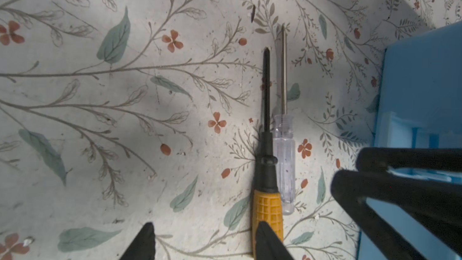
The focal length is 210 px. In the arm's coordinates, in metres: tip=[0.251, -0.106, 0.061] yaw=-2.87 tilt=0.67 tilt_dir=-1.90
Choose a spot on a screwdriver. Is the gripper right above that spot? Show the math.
Screwdriver: at (283, 120)
Where the gripper would land: (172, 202)
Error right in the picture ≈ 0.098 m
Error up in the picture ≈ 0.053 m
Picture right, in the arm's axes = (cos(yaw), sin(yaw)) = (cos(-2.87), sin(-2.87)) = (-0.963, -0.268)
Picture up, in the arm's axes = (-sin(yaw), cos(yaw)) = (0.268, -0.963)
Move = error right * picture right + error up * picture up = 0.098 * (-0.963, -0.268) + 0.053 * (0.268, -0.963) = (-0.080, -0.077) m
New position = tip + move = (0.251, -0.106) + (-0.080, -0.077) = (0.171, -0.183) m
Distance to move = sqrt((-0.080)^2 + (-0.077)^2) = 0.111 m
Lined up (within 0.02 m)? 0.111 >= 0.02, so no
